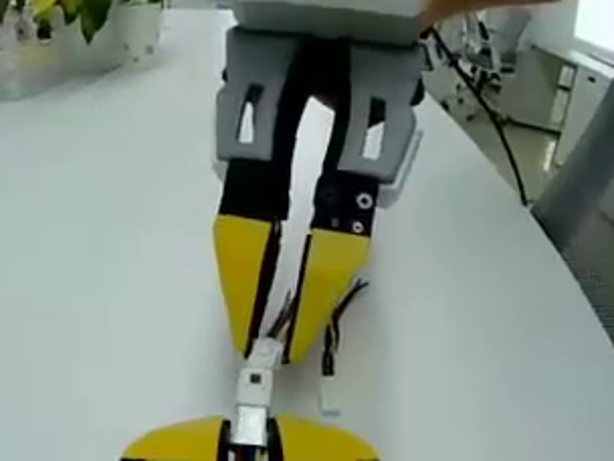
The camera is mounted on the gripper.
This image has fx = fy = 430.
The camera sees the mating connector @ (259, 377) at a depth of 135mm.
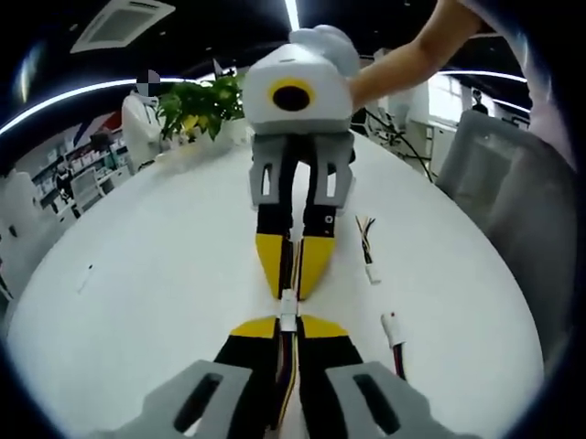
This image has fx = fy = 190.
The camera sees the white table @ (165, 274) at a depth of 170mm.
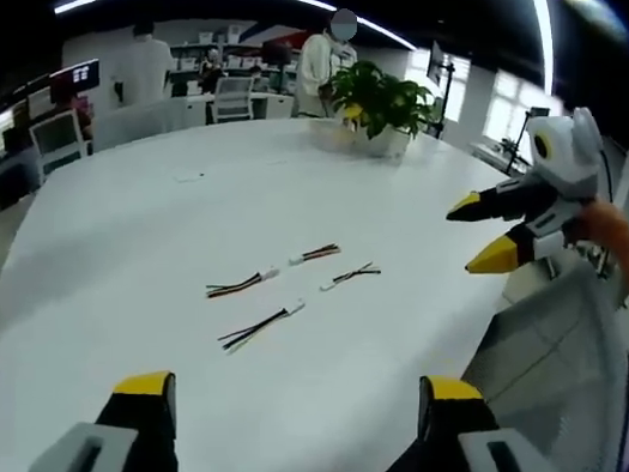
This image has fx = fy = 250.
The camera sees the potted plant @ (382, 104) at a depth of 688mm.
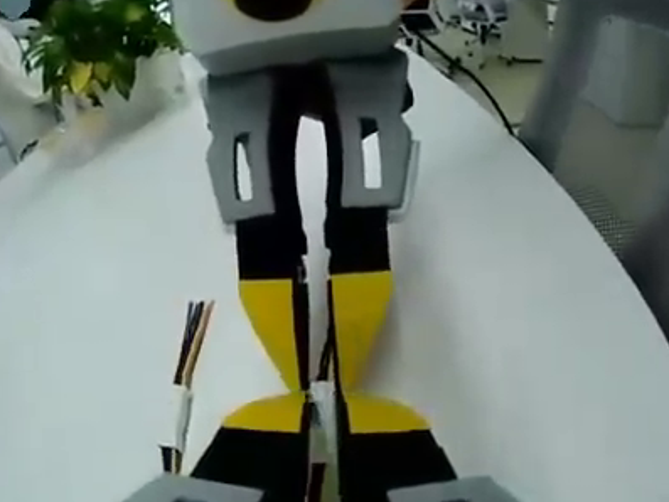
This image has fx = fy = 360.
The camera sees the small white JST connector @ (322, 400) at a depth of 125mm.
